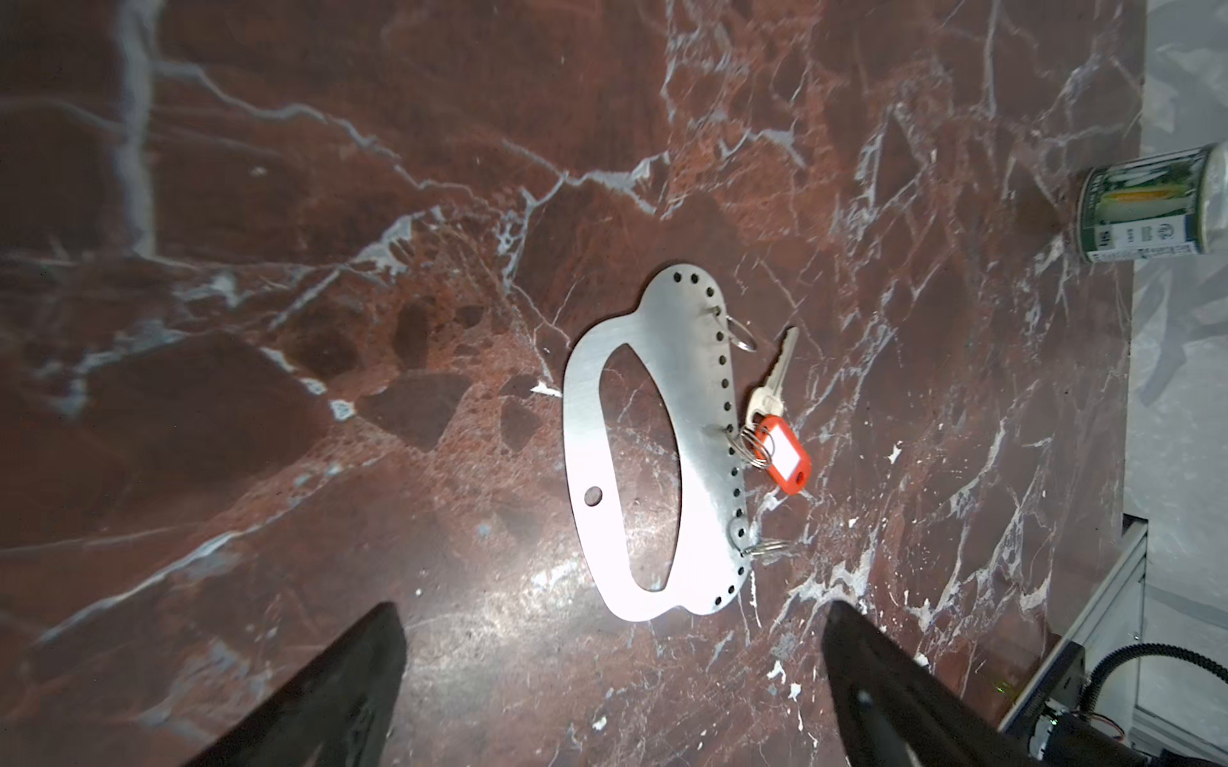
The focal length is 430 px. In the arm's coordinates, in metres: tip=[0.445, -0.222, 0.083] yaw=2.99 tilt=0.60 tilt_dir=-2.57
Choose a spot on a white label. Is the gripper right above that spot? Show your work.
White label: at (787, 459)
Spot straight below the gripper: (518, 516)
Error right in the image ≈ 0.135 m
Error up in the image ≈ 0.005 m
Image right, in the arm's axes = (cos(yaw), sin(yaw)) = (cos(2.99), sin(2.99)) = (-0.989, 0.151)
Image up, in the arm's axes = (-sin(yaw), cos(yaw)) = (-0.151, -0.989)
Move = error right * image right + error up * image up = 0.135 * (-0.989, 0.151) + 0.005 * (-0.151, -0.989) = (-0.134, 0.015) m
New position = tip + move = (0.445, -0.222) + (-0.134, 0.015) = (0.311, -0.207) m
Distance to move = sqrt((-0.134)^2 + 0.015^2) = 0.135 m
Lined up (within 0.02 m)? 0.135 >= 0.02, so no
